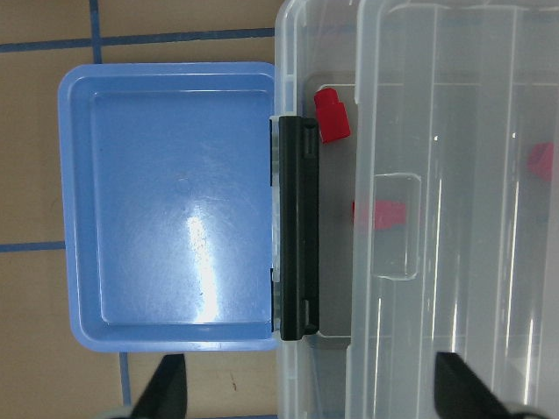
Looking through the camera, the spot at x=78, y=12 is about 48.0 centimeters away.
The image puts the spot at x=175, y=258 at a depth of 49.8 centimeters.
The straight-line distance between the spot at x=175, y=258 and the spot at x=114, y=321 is 11.1 centimeters.
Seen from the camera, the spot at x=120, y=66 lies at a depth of 45.9 centimeters.
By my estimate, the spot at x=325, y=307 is 49.8 centimeters from the camera.
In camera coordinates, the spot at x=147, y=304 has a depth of 50.3 centimeters.
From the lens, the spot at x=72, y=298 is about 47.8 centimeters away.
